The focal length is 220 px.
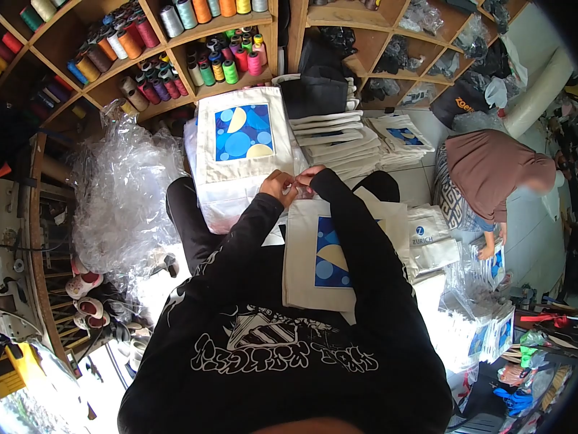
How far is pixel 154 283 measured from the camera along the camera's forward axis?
95.3 cm

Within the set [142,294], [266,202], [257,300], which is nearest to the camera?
[257,300]

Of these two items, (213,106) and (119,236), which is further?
(119,236)

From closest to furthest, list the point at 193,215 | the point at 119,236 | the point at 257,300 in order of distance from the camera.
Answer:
the point at 257,300 → the point at 193,215 → the point at 119,236

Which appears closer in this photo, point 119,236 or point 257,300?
point 257,300

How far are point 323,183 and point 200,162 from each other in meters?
0.318

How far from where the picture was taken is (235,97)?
549 millimetres

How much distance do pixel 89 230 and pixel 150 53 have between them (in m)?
0.664

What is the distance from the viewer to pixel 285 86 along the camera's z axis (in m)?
0.737

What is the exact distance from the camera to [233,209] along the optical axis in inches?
21.67

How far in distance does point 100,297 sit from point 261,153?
1.036m

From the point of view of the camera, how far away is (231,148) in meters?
0.546

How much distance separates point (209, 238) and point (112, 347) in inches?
51.52

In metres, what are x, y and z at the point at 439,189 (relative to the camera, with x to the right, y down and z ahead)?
(0.840, -0.151, 1.018)

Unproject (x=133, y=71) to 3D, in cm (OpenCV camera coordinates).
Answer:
(-63.5, -62.2, 60.5)

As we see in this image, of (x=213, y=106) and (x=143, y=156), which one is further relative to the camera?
(x=143, y=156)

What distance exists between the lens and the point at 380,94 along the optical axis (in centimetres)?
113.3

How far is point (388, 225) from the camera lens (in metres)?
0.467

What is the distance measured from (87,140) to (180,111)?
530 millimetres

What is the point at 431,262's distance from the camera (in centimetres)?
70.0

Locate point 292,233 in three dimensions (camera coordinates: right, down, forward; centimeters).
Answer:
(0.7, 3.6, 47.4)

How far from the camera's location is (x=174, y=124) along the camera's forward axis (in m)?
0.970

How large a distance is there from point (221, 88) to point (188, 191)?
1.612ft
